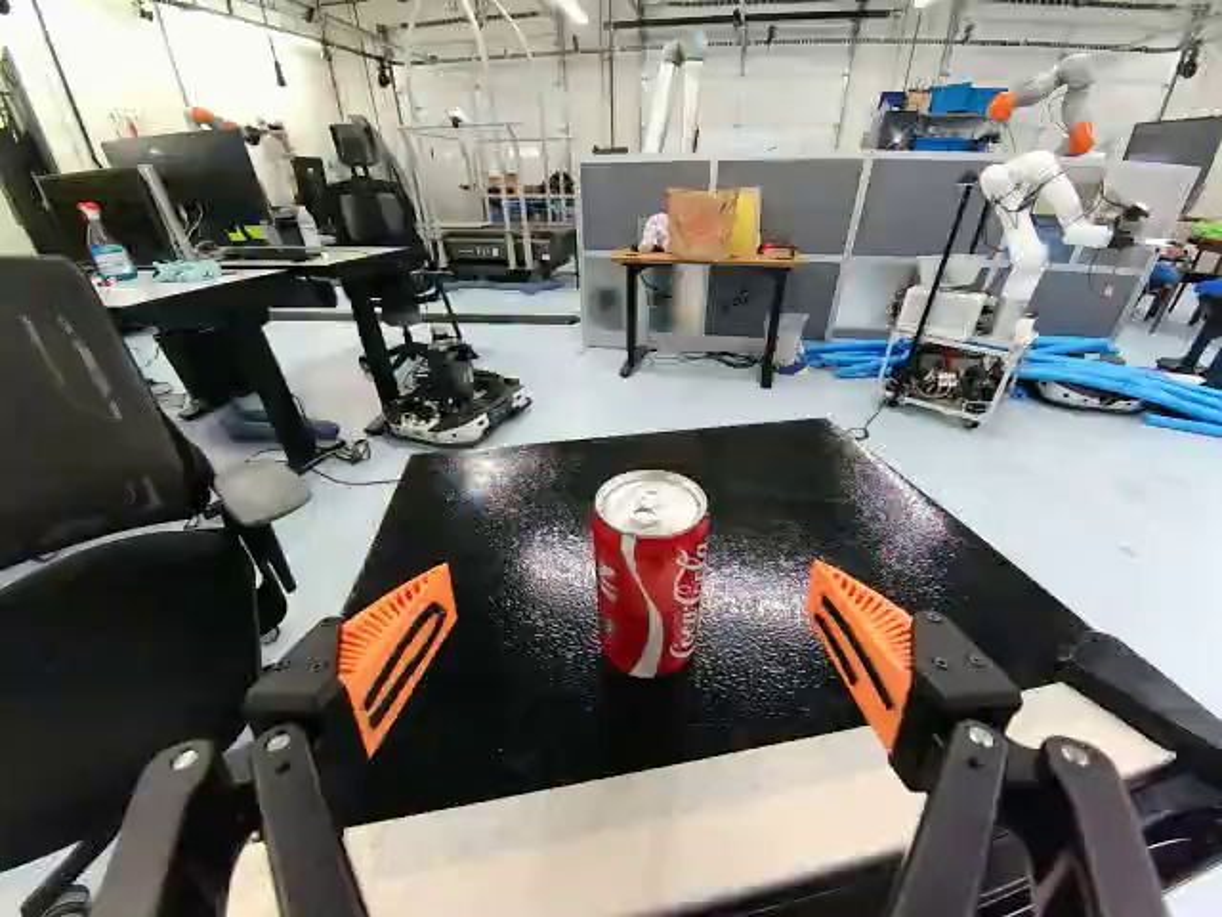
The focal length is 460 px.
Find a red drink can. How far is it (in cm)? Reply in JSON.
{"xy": [653, 585], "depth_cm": 21.1}
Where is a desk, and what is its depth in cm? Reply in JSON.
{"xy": [251, 285], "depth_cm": 147.2}
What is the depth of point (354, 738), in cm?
12.0
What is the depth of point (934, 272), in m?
2.319
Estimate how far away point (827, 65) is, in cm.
565.0
